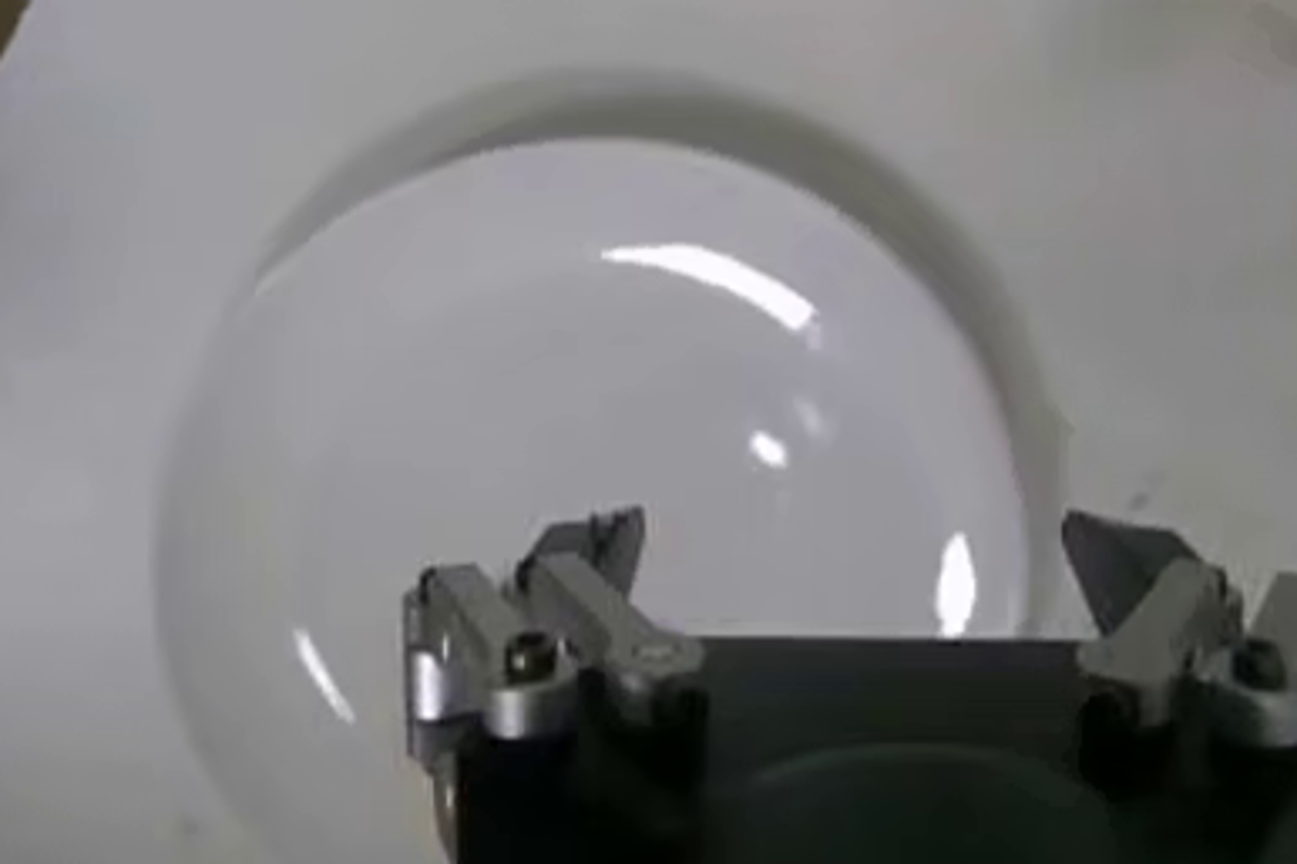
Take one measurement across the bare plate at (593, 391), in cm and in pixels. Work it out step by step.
Physical size ≈ 30.7 cm
Opposite edges: (161, 548), (960, 337)
Size in pixels = sqrt((960 - 161)^2 + (548 - 337)^2) = 826 px
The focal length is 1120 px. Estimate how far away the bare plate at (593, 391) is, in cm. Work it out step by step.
Distance = focal length * physical size / size in pixels = 1120 * 30.7 / 826 = 41.6 cm
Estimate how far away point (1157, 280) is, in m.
0.450
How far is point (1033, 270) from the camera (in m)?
0.442
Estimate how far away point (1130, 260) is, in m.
0.447
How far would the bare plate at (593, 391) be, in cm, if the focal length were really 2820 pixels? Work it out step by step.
Distance = focal length * physical size / size in pixels = 2820 * 30.7 / 826 = 104.8 cm
